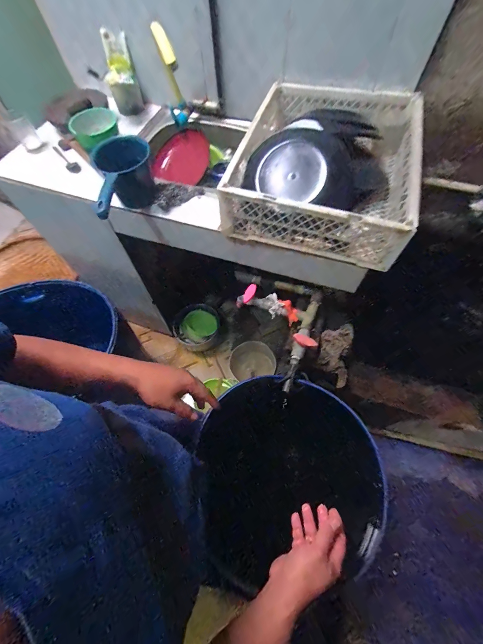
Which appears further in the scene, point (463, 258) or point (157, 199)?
point (463, 258)

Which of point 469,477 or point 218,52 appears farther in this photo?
point 469,477

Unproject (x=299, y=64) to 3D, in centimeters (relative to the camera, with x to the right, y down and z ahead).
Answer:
(16.5, -74.0, 80.5)

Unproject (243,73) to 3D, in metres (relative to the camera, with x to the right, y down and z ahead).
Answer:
(0.007, -0.747, 0.844)

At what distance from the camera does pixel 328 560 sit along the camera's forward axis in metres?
0.40

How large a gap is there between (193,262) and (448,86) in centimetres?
114.1

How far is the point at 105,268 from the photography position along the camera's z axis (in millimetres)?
1335

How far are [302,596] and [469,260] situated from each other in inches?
46.20

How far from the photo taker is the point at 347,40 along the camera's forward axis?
720 millimetres

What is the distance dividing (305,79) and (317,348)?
78.6cm

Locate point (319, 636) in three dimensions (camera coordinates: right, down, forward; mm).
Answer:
(251, 1006, 897)

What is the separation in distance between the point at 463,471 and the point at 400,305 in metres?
0.65

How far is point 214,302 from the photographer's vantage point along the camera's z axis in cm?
166.6

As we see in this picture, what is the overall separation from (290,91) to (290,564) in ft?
3.52

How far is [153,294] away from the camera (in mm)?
1536

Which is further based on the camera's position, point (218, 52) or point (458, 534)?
point (458, 534)

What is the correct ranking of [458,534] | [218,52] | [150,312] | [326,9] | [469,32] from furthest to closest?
[150,312] > [458,534] > [218,52] > [326,9] > [469,32]

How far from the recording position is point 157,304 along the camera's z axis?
5.216 ft

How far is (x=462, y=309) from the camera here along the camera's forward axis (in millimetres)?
1075

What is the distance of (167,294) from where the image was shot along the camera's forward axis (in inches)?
62.27

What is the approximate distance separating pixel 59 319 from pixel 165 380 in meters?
0.89

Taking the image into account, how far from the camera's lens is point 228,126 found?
988 mm

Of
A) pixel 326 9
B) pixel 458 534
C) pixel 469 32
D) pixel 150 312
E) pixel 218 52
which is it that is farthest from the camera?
pixel 150 312
